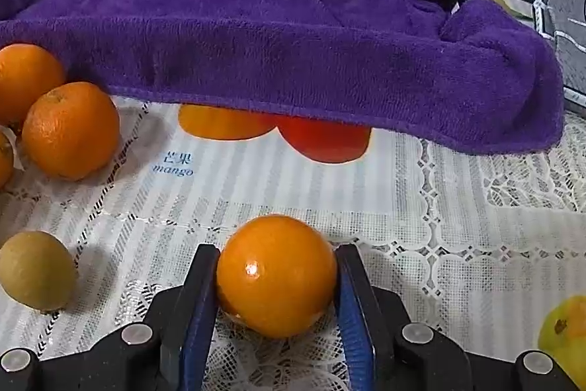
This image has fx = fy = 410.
Looking at the picture, what's the actual width of the orange @ (277, 271)?
3.1 centimeters
What's the camera depth reading for the draped purple terry towel?
15.8 centimeters
